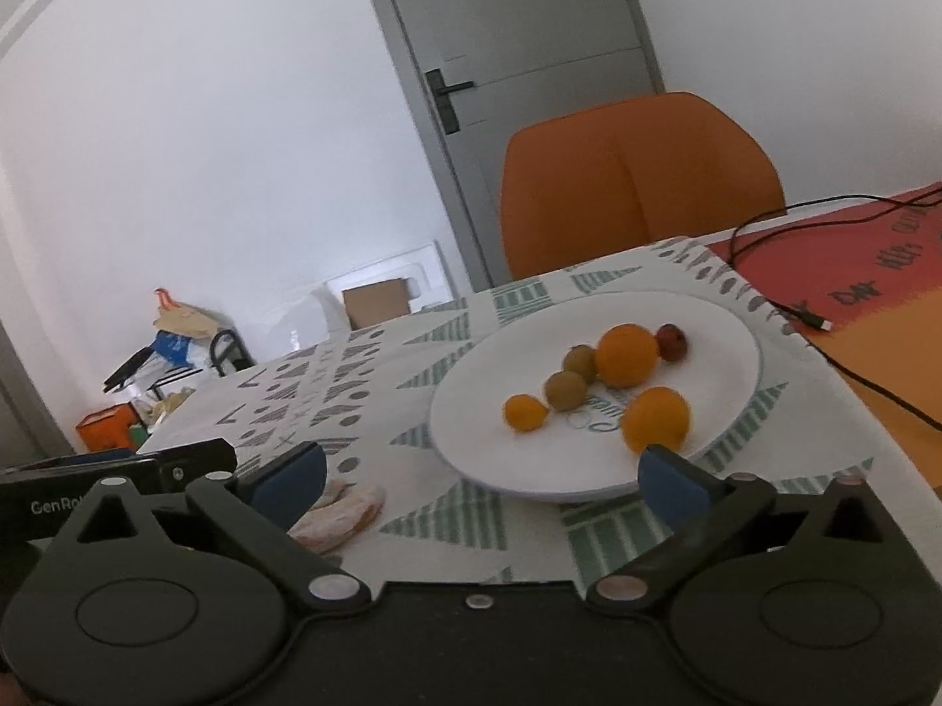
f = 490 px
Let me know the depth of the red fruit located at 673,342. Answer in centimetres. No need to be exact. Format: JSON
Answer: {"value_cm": 31}
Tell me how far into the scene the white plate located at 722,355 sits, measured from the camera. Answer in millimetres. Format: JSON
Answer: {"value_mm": 282}
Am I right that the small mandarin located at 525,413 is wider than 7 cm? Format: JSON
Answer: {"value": false}
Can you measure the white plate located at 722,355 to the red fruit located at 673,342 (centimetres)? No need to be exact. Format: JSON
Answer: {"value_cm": 4}
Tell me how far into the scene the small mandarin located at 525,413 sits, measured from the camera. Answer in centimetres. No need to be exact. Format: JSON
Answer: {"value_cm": 31}
